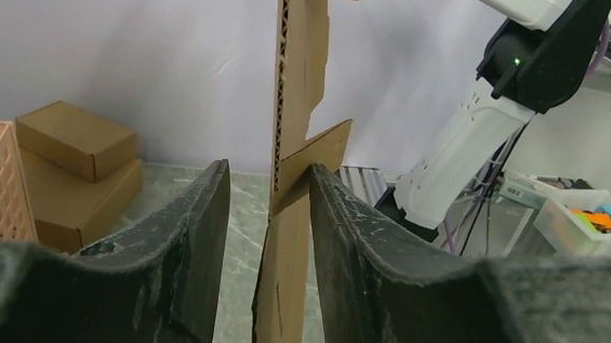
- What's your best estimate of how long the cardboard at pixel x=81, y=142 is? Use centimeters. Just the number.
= 19.3
